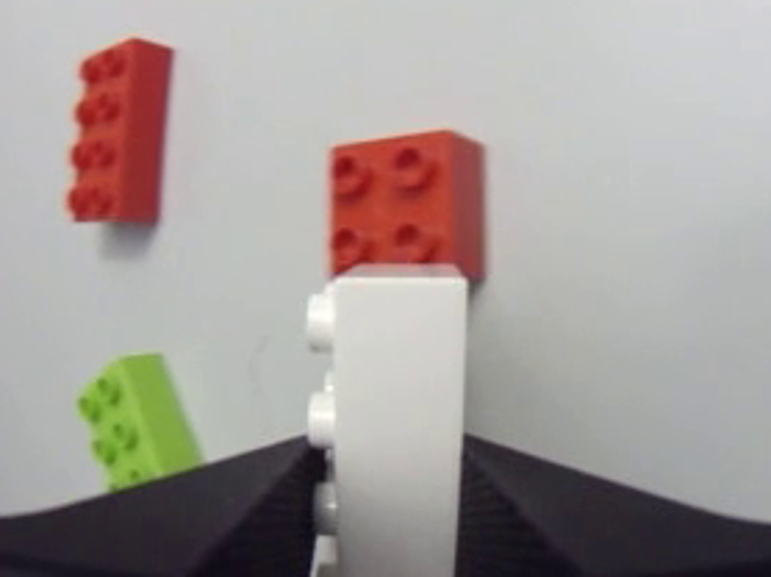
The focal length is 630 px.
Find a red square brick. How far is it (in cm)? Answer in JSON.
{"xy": [409, 201], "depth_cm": 13.3}
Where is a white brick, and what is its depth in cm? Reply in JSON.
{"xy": [389, 384], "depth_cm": 9.9}
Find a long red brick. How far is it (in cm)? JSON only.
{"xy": [120, 128], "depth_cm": 19.3}
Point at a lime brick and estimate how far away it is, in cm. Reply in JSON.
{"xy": [137, 417], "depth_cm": 18.7}
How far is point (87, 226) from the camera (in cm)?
23.6
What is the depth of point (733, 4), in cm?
11.1
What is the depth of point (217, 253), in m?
0.193
